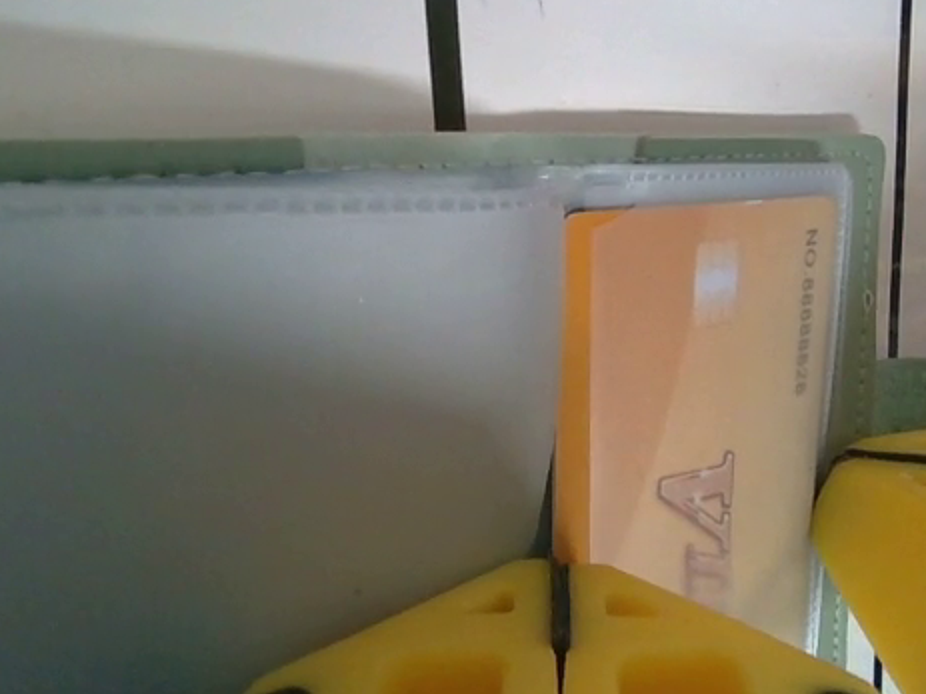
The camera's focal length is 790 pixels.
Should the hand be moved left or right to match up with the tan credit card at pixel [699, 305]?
right

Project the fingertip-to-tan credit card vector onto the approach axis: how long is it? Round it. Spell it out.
one inch

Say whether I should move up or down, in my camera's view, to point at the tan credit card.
up

